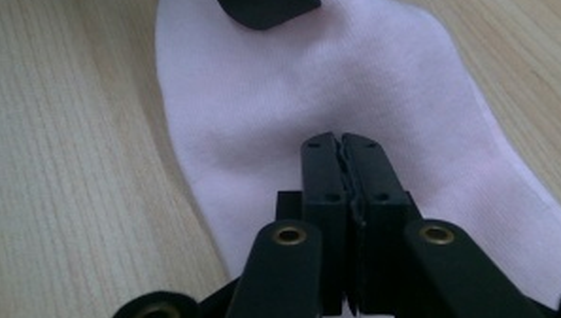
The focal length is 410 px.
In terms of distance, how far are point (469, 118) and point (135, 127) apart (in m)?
0.091

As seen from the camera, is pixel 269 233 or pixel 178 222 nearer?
pixel 269 233

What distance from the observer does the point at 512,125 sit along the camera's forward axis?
126 mm

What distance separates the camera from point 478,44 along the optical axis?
13.8 centimetres

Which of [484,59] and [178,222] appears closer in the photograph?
[178,222]

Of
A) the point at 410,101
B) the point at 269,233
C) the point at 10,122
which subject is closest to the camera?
the point at 269,233

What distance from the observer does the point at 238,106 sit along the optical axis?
10.4cm

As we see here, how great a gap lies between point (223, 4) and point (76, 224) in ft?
0.220

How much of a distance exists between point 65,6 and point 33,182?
61 millimetres

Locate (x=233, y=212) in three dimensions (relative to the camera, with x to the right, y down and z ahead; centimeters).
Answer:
(-1.1, 1.3, 10.1)

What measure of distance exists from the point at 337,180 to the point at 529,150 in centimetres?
8.3

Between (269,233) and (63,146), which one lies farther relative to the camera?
(63,146)

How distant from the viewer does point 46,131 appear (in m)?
0.118

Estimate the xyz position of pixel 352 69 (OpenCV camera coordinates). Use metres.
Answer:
(0.018, -0.023, 0.102)

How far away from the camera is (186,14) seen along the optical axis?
0.115m

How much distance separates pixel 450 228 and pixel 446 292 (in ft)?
0.044

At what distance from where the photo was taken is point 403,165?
98 mm

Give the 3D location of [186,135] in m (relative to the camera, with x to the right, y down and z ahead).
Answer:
(-0.026, -0.007, 0.115)

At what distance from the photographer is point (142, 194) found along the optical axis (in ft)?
0.369

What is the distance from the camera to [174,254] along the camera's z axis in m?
0.107

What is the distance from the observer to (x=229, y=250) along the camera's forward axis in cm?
10.3

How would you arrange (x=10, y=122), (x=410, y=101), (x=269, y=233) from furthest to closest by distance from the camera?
(x=10, y=122) → (x=410, y=101) → (x=269, y=233)

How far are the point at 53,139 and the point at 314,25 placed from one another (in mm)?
78
